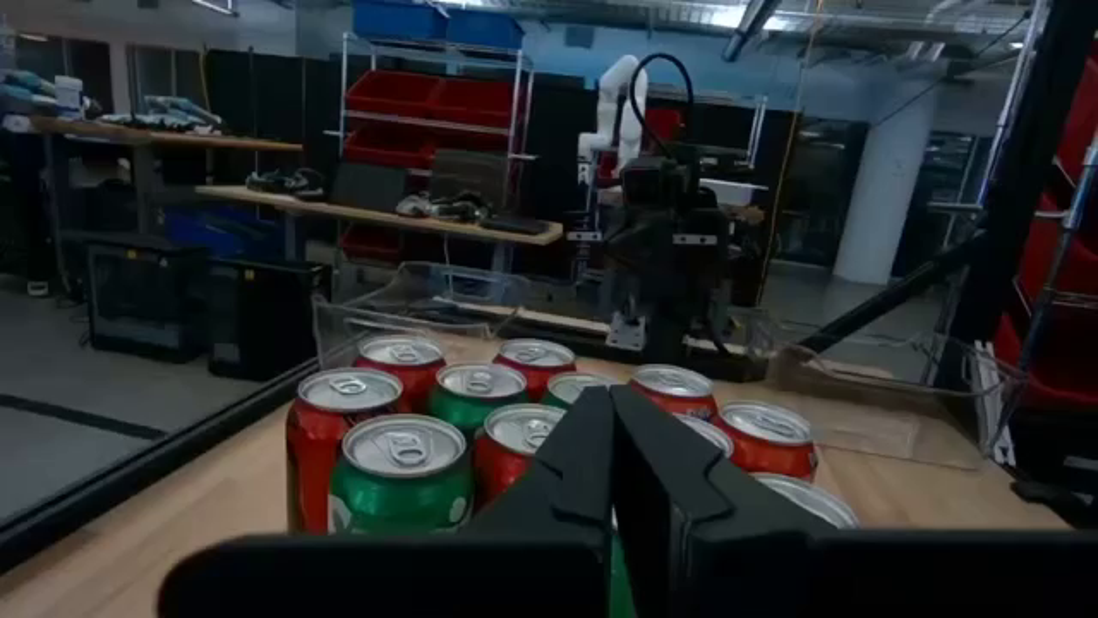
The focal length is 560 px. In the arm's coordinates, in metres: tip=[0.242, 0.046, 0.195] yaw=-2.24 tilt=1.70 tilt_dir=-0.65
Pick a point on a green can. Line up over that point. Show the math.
Green can: at (477, 388)
Where the gripper would land: below the picture
Gap right in the picture ≈ -0.046 m
Gap up in the picture ≈ 0.205 m
Picture right, in the arm's axes = (cos(yaw), sin(yaw)) = (cos(-2.24), sin(-2.24)) = (-0.620, -0.784)
Picture up, in the arm's axes = (-sin(yaw), cos(yaw)) = (0.784, -0.620)
Move = gap right * picture right + gap up * picture up = -0.046 * (-0.620, -0.784) + 0.205 * (0.784, -0.620) = (0.189, -0.091) m
New position = tip + move = (0.242, 0.046) + (0.189, -0.091) = (0.431, -0.045) m
Distance to move = sqrt(0.189^2 + (-0.091)^2) = 0.210 m
Lined up before moving (within 0.02 m)? 0.210 >= 0.02, so no
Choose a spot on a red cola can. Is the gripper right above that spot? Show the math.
Red cola can: at (676, 387)
Where the gripper would land: below the picture
Gap right in the picture ≈ 0.079 m
Gap up in the picture ≈ 0.242 m
Picture right, in the arm's axes = (cos(yaw), sin(yaw)) = (cos(-2.24), sin(-2.24)) = (-0.620, -0.784)
Picture up, in the arm's axes = (-sin(yaw), cos(yaw)) = (0.784, -0.620)
Move = gap right * picture right + gap up * picture up = 0.079 * (-0.620, -0.784) + 0.242 * (0.784, -0.620) = (0.141, -0.212) m
New position = tip + move = (0.242, 0.046) + (0.141, -0.212) = (0.383, -0.166) m
Distance to move = sqrt(0.141^2 + (-0.212)^2) = 0.255 m
Lined up (within 0.02 m)? 0.255 >= 0.02, so no
